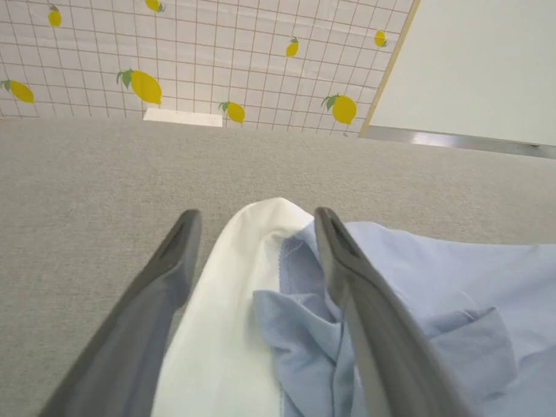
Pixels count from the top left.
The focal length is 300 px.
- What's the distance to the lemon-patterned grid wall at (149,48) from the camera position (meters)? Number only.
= 0.710
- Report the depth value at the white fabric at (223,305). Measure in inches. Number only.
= 7.7
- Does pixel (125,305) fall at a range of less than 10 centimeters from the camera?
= yes
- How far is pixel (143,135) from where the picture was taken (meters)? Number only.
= 0.337
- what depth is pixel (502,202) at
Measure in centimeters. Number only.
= 36.4
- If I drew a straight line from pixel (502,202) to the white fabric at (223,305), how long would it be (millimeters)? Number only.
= 347
